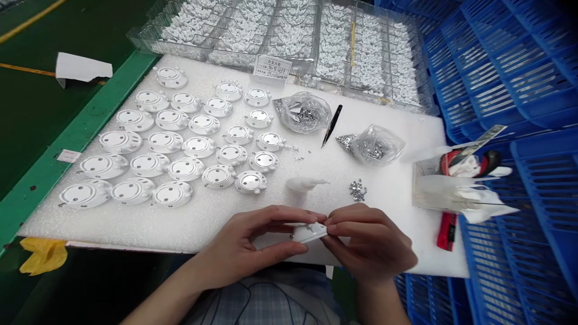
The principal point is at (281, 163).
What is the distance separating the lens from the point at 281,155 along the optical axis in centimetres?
23.1

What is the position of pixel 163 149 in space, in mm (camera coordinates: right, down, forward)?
(-157, -25, 192)

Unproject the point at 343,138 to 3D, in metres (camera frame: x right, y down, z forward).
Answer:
(0.110, -0.059, 0.251)

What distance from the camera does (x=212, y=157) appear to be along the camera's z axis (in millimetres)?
211

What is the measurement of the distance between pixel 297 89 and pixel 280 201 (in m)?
0.276

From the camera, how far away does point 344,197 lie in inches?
8.82

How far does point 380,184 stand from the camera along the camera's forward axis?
0.243 m

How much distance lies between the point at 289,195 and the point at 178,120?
0.213 metres

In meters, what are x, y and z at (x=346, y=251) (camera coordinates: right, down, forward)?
(0.061, 0.108, 0.132)

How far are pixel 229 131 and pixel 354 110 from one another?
251 millimetres

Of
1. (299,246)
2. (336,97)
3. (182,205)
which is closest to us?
(299,246)

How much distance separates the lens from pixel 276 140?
219mm

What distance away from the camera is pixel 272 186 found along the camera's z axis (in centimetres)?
21.3

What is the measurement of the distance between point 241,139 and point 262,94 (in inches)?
4.42

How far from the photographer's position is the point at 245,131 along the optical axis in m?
0.215

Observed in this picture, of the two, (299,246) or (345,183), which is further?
(345,183)

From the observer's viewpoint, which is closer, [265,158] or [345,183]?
[265,158]

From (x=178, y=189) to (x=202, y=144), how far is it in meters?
0.082

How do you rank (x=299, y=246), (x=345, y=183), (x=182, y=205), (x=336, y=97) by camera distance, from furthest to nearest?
(x=336, y=97) > (x=345, y=183) > (x=182, y=205) > (x=299, y=246)

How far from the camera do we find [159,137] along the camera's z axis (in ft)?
0.629

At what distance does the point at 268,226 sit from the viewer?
0.172 m

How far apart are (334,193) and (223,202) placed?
0.537 ft

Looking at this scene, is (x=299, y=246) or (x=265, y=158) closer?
(x=299, y=246)
